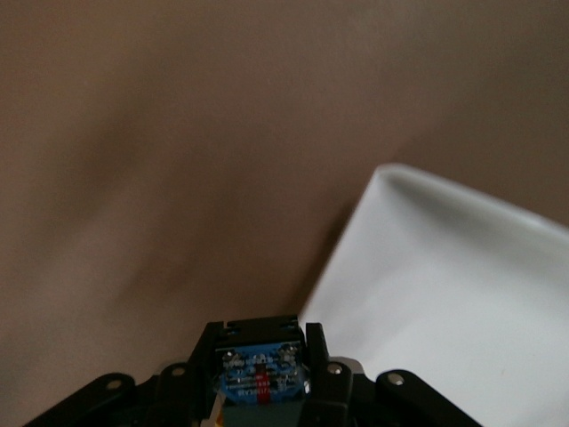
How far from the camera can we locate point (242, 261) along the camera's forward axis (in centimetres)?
29.4

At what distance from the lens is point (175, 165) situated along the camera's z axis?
0.941ft

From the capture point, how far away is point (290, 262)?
0.963ft

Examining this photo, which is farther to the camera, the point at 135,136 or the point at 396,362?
the point at 135,136

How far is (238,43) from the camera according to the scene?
0.906 feet

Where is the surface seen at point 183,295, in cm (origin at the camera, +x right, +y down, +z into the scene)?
(-9.0, 7.0, 29.9)

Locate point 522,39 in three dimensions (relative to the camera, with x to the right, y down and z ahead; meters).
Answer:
(0.188, -0.140, 0.272)

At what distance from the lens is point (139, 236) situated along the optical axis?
0.965 ft

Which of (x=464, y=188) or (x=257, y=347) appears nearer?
(x=257, y=347)

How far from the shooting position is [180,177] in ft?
0.944

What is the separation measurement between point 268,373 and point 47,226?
267 millimetres

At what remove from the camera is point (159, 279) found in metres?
0.298

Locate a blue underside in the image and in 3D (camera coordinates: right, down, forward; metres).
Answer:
(260,376), at (-0.010, 0.060, 0.126)

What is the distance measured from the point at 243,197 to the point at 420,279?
15.1 centimetres

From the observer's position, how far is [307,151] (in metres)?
0.286

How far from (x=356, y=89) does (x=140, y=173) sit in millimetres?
192

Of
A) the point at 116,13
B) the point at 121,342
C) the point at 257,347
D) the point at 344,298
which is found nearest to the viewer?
the point at 257,347

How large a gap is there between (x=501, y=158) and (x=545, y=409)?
185mm
